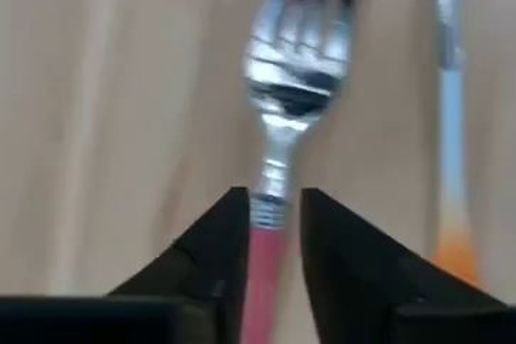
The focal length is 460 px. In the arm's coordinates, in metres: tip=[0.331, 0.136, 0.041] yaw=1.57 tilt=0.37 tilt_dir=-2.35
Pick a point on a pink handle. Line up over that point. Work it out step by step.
Pink handle: pixel (266, 239)
Spot straight below the gripper: (301, 171)
Offset right in the picture ≈ -0.011 m
Offset up in the picture ≈ -0.023 m
Picture right, in the arm's axes = (cos(yaw), sin(yaw)) = (cos(1.57), sin(1.57)) = (0.001, 1.000)
Picture up, in the arm's axes = (-sin(yaw), cos(yaw)) = (-1.000, 0.001)
Move = offset right × picture right + offset up × picture up = -0.011 × (0.001, 1.000) + (-0.023) × (-1.000, 0.001) = (0.023, -0.011) m
New position = tip + move = (0.331, 0.136) + (0.023, -0.011) = (0.354, 0.125) m
Length of the move = √(0.023² + (-0.011)²) = 0.025 m
Lined up already (within 0.02 m)? 0.025 ≥ 0.02, so no
